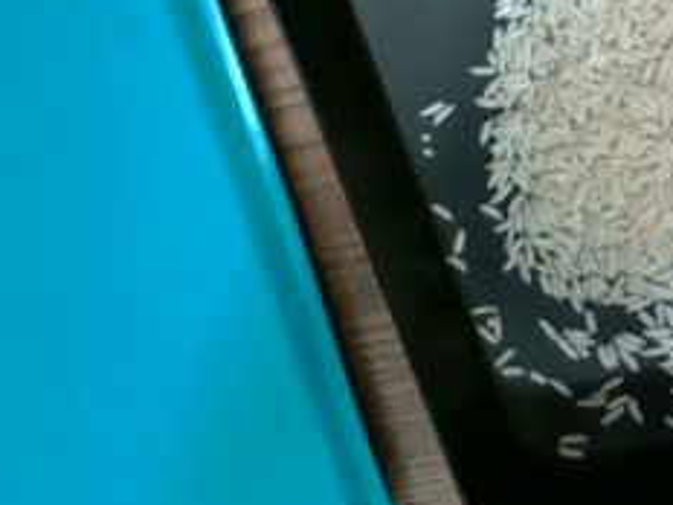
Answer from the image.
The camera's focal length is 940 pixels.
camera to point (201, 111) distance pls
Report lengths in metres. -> 0.250m
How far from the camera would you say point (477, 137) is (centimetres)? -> 24.1cm
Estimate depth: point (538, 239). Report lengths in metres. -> 0.244m
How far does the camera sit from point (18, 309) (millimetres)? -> 274mm
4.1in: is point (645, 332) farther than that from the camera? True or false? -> True
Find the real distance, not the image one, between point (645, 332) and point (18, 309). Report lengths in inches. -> 6.8in
